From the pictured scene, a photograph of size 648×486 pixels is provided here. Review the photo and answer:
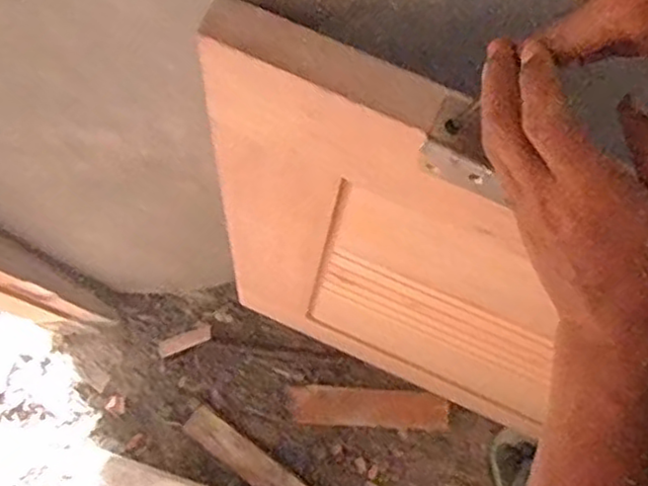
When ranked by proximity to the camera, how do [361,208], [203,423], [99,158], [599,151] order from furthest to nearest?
[203,423]
[99,158]
[361,208]
[599,151]

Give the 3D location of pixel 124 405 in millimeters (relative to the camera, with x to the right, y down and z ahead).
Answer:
(-353, 288, 1244)

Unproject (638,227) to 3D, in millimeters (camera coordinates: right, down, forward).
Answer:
(156, -8, 356)

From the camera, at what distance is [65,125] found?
603 mm

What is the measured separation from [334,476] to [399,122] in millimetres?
957

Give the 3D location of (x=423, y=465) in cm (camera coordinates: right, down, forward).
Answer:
(17.0, 38.3, 122.1)

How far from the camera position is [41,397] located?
1.240 meters

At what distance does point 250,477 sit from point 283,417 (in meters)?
0.126

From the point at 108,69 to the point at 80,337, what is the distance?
0.817 metres

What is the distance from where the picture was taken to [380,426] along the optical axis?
1.242m

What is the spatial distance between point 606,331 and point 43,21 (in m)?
0.389

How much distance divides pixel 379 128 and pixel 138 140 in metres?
0.278

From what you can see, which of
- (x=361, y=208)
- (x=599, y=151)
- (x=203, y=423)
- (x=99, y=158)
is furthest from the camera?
(x=203, y=423)

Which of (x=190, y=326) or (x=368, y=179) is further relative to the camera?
(x=190, y=326)

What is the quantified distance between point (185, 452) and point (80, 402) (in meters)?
0.206

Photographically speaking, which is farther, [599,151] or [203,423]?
[203,423]

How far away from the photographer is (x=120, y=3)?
0.445 metres

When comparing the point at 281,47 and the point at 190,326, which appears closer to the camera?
the point at 281,47

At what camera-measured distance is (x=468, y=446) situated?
3.961 feet

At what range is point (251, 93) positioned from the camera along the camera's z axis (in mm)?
474

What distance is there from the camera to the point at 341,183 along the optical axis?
1.825ft

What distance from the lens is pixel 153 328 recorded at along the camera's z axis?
125.6 centimetres

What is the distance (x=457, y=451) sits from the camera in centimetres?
121.0
